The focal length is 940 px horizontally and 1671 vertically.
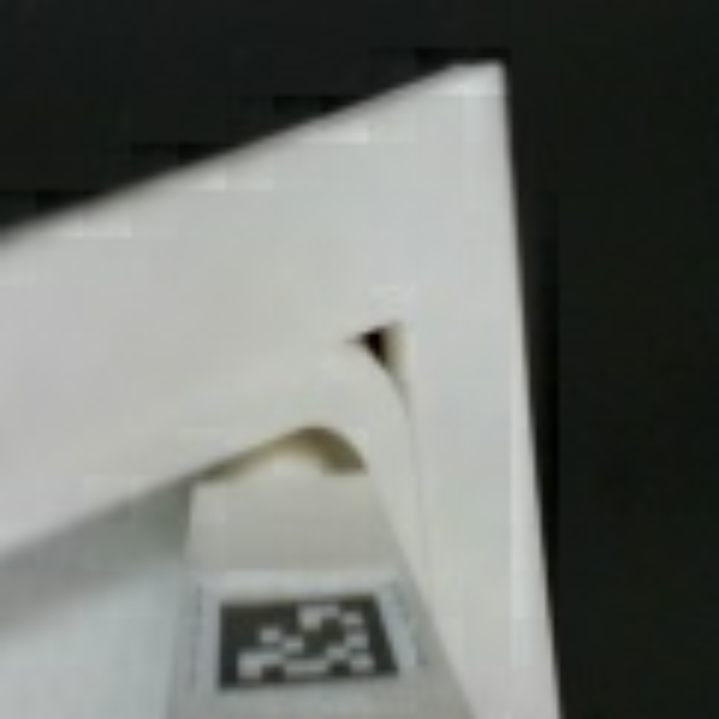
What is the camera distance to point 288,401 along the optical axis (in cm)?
16.4

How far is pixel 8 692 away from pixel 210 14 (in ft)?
0.286

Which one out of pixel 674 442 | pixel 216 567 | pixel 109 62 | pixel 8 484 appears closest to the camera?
pixel 216 567

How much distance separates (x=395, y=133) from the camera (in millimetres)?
163

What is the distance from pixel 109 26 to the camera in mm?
179

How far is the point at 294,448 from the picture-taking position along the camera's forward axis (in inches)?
6.46

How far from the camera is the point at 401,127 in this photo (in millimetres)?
163

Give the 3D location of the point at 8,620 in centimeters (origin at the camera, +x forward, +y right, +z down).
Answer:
(18.5, -7.1, 3.0)

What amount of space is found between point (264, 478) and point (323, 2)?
5.5cm

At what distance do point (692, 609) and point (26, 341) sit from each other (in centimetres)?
14.1

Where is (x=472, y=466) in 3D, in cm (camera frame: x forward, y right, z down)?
(17.0, 2.0, 1.1)

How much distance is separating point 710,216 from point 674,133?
13 mm

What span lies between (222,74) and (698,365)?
0.340 feet

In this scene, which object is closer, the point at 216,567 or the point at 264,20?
the point at 216,567

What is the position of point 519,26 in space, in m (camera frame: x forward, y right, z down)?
(0.191, 0.031, -0.037)

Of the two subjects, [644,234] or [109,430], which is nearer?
[109,430]

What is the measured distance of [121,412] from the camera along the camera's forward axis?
6.27 inches

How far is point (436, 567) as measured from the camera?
0.171 m

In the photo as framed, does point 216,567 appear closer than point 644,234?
Yes

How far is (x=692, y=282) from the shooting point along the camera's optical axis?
201mm

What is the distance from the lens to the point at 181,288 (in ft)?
0.522

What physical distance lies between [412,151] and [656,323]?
6.5 cm

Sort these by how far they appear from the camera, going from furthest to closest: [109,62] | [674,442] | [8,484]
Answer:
[674,442]
[109,62]
[8,484]
